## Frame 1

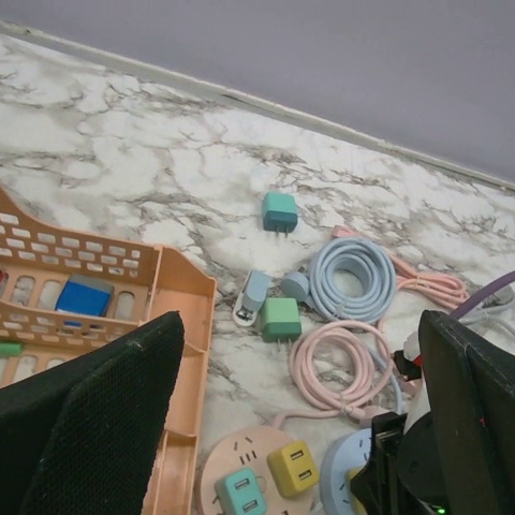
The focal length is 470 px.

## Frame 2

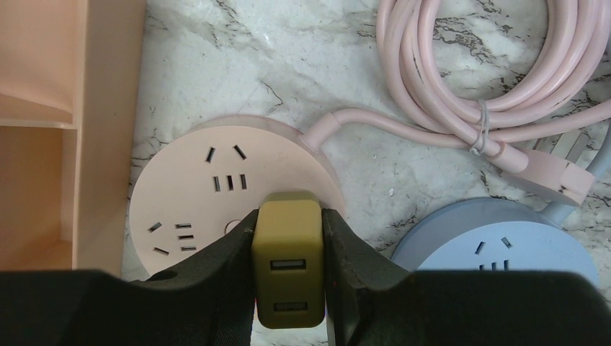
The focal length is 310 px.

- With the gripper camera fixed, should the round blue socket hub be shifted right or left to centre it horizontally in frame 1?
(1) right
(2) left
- (2) left
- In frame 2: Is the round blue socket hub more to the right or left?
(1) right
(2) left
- (1) right
